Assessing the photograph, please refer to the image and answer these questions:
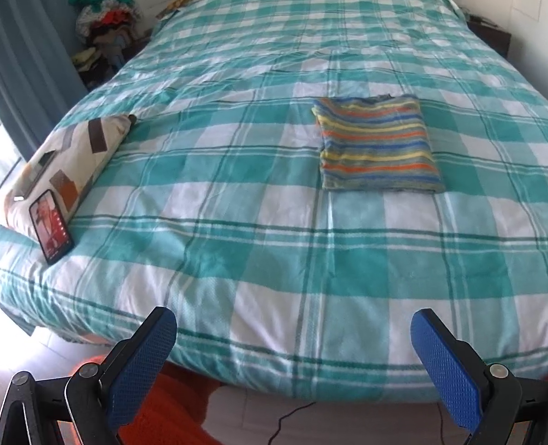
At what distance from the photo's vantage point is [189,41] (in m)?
1.16

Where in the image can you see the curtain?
[20,30]

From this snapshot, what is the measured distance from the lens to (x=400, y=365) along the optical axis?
0.797 feet

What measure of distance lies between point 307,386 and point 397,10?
153.7 cm

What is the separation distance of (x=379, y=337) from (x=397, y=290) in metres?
0.06

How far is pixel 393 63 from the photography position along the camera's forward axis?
65.6cm

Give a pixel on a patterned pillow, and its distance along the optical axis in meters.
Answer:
[66, 159], 0.527 meters

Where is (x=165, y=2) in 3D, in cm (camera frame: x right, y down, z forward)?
(-86.2, -167.7, 155.4)

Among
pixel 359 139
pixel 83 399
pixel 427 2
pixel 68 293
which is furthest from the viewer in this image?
pixel 427 2

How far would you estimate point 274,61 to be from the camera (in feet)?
2.46

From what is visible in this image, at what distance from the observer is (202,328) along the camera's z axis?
0.30 metres

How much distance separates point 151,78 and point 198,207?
2.563 ft

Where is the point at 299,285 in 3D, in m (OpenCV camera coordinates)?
(0.029, 0.074, 0.323)

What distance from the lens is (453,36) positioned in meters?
0.81

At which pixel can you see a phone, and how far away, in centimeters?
[50,225], 44.1 centimeters

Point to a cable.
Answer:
[268, 443]

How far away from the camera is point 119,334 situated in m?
0.33

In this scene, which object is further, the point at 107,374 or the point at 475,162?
the point at 475,162

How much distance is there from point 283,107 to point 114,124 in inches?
16.38

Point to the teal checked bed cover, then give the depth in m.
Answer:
(250, 246), 0.376 m

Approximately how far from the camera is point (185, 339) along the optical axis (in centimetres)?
30.3

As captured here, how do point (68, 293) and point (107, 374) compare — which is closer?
point (107, 374)

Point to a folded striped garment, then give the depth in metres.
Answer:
(376,144), 0.442 metres
